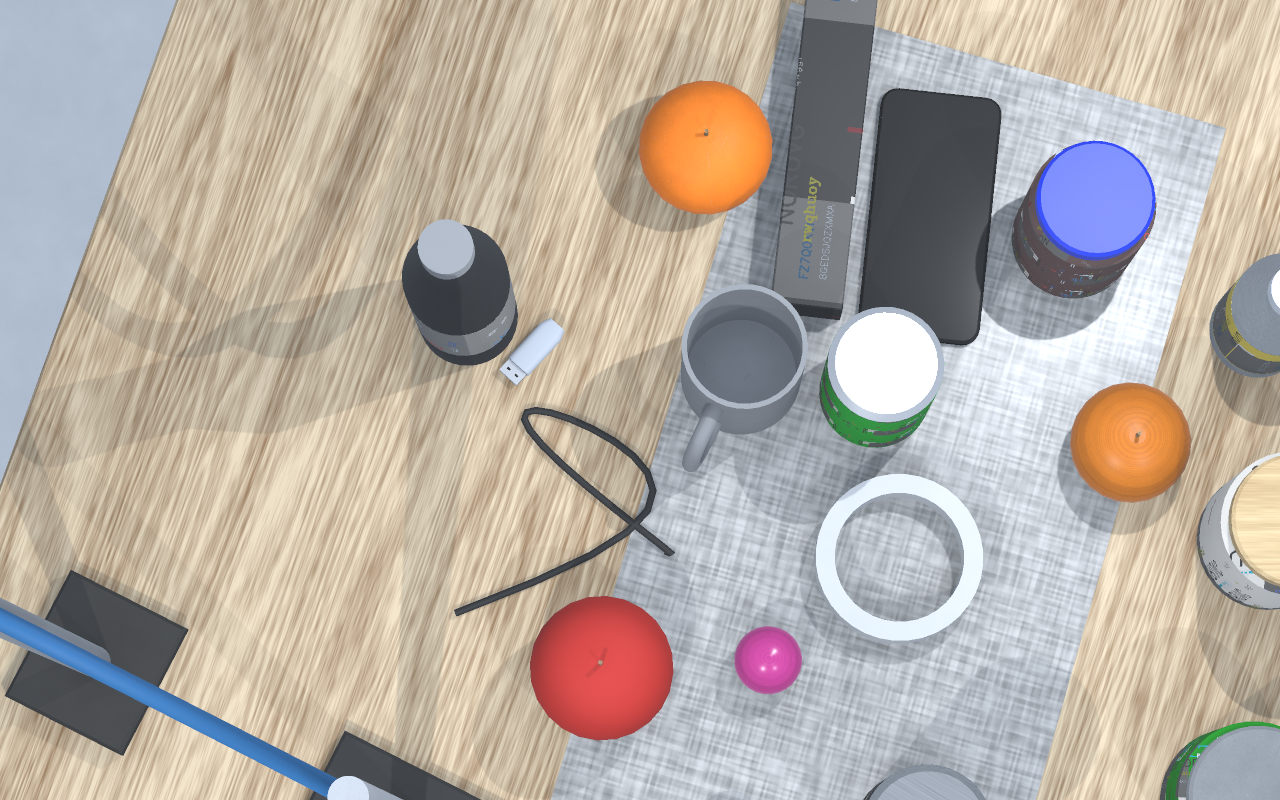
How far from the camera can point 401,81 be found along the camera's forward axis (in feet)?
7.371

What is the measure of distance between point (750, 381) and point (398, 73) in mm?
284

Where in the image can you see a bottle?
[460,293]

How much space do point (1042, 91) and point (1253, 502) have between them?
1.007ft

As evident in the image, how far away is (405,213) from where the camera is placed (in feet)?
7.334

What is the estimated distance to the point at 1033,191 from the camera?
211.9cm

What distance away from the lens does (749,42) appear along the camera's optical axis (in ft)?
7.378

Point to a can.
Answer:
(881, 376)

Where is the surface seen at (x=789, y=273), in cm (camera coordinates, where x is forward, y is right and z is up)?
(219.0, 8.8, 7.5)

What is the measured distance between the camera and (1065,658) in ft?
7.200

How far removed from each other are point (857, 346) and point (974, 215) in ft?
0.551

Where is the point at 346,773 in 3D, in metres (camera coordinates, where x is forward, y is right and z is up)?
(2.174, -0.172, -0.218)

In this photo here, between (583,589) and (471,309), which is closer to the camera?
(471,309)

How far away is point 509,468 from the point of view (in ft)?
7.262

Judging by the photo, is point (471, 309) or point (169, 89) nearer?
point (471, 309)

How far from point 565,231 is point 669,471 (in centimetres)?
15.8

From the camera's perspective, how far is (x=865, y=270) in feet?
7.283

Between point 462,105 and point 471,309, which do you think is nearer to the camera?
point 471,309

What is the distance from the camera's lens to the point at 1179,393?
7.274ft
